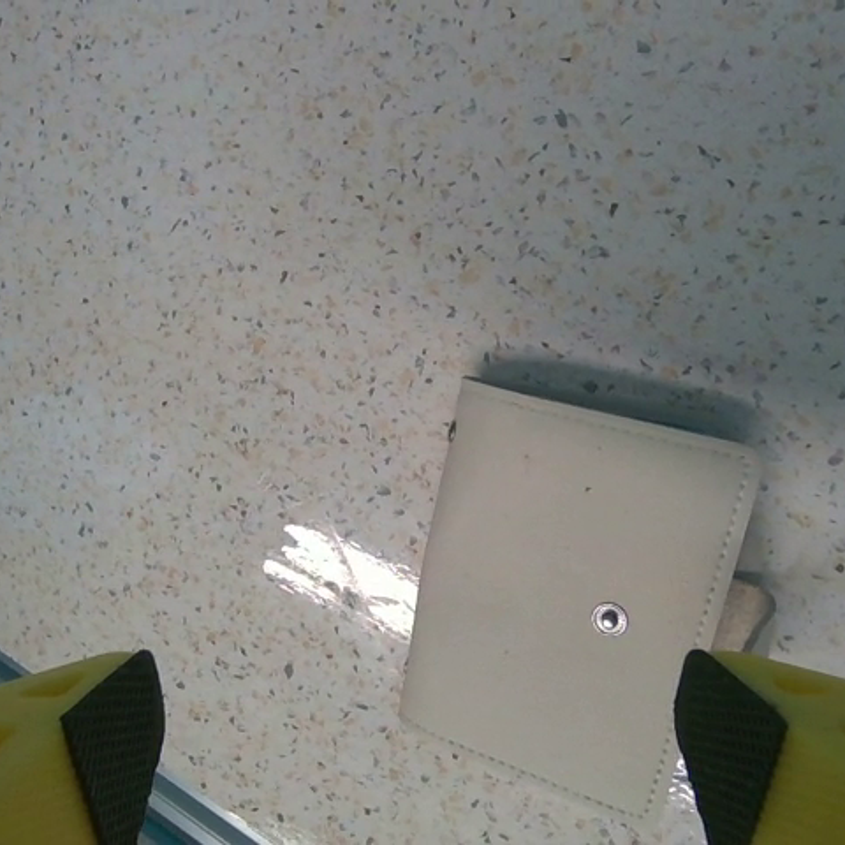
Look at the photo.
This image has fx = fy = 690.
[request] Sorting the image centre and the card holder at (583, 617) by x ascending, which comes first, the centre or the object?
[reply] the centre
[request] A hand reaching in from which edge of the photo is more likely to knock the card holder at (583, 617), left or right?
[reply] right
